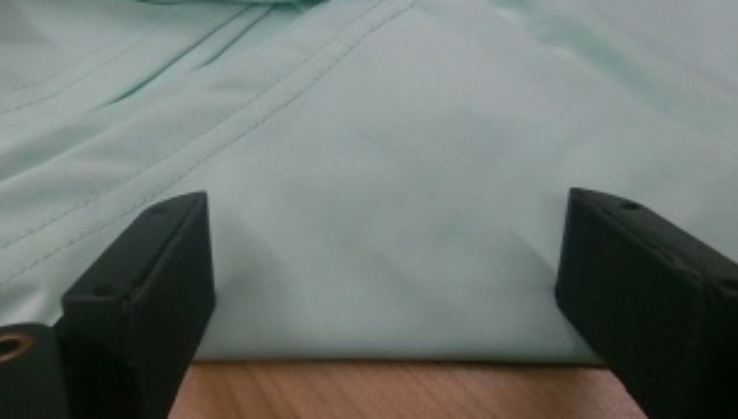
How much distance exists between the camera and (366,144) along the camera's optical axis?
4.23 inches

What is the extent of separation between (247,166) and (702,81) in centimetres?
10.2

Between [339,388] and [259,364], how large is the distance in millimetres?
14

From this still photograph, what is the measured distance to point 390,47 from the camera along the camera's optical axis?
12.6cm

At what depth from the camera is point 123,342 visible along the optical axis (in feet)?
0.196

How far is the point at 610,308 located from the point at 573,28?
0.078 meters

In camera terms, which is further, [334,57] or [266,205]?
[334,57]

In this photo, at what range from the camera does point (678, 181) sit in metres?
0.107

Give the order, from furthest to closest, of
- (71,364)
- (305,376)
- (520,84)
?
(520,84), (305,376), (71,364)

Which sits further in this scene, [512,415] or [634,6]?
[634,6]

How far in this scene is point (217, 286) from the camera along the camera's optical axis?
0.094 m

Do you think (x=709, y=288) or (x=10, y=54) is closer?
(x=709, y=288)

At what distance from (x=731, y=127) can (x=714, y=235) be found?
0.027m

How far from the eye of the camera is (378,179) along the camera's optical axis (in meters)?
0.104

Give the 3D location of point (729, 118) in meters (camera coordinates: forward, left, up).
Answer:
(0.116, -0.076, 0.020)

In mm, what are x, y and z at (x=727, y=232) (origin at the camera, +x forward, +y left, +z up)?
(104, -67, -4)

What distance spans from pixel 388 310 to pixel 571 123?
2.21 inches

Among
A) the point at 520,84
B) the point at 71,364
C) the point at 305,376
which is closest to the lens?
the point at 71,364

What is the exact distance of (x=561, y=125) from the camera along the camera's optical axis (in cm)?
11.2

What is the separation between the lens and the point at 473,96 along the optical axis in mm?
116

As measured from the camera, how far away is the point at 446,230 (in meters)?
0.100

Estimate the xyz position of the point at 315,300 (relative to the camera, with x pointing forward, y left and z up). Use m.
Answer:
(0.094, 0.010, -0.016)

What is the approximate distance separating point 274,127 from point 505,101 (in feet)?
0.165
